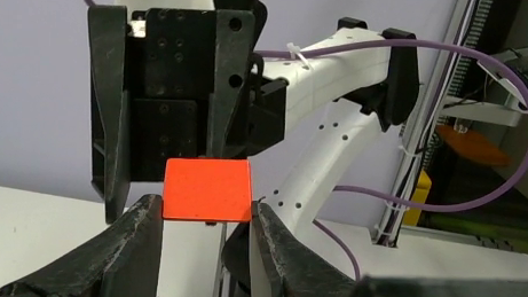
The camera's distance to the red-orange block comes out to fifteen centimetres.
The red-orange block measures three centimetres across.
